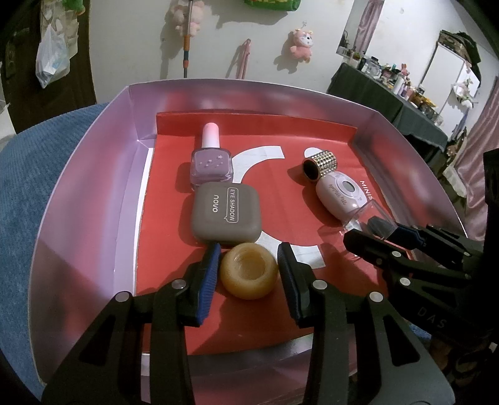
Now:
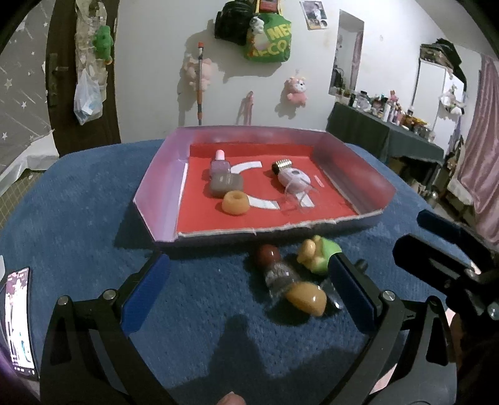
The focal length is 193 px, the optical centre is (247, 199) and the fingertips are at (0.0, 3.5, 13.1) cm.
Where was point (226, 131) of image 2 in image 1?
[220, 90]
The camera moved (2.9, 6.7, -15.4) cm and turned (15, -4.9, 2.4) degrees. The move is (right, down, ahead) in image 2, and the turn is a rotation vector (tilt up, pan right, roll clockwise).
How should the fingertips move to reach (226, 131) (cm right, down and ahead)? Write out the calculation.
Match in image 1: (220, 90)
Lens distortion: too large to triangulate
Depth ≈ 34.3 cm
Right of the camera ≈ -4.0 cm
Down from the camera ≈ -12.6 cm
Offset = (right, down, depth) - fingertips = (-4.0, -12.6, 34.3) - (0.0, 3.5, 13.1) = (-4.0, -16.1, 21.2) cm
Between the fingers? no
